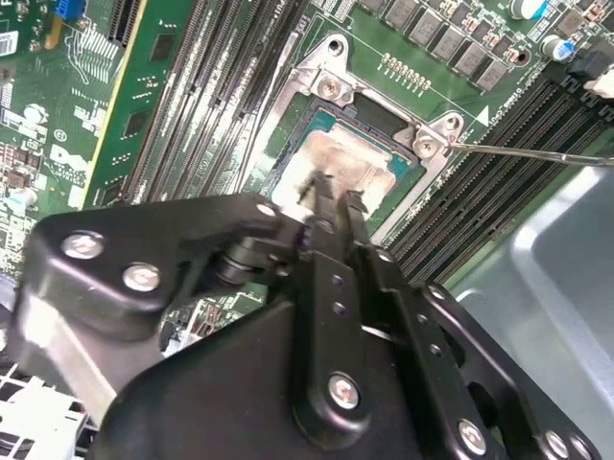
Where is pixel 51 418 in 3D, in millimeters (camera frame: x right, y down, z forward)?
(-152, 114, 225)

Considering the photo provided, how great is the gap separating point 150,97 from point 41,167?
7.2 cm

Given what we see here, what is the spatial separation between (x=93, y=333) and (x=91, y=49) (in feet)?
0.404

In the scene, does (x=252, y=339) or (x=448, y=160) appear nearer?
(x=252, y=339)

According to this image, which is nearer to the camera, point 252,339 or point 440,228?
point 252,339

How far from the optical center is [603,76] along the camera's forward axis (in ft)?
0.422

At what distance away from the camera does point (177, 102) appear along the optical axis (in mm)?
148

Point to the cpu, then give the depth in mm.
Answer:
(326, 157), 156 mm

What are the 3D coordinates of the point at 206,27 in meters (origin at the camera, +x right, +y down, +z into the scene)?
(-0.035, -0.071, 0.134)

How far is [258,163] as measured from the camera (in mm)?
162

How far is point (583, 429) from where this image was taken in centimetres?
12.4

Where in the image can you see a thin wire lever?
[528, 153]

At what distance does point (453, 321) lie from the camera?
107 mm

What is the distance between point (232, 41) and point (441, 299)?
0.373 ft

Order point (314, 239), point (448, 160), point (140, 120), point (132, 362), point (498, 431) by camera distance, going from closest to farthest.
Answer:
point (132, 362) → point (498, 431) → point (314, 239) → point (140, 120) → point (448, 160)

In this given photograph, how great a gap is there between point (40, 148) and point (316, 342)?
16.0 cm

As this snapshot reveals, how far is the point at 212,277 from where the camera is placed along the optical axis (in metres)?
0.104

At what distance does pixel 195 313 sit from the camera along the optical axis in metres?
0.219

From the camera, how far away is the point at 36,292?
62 millimetres
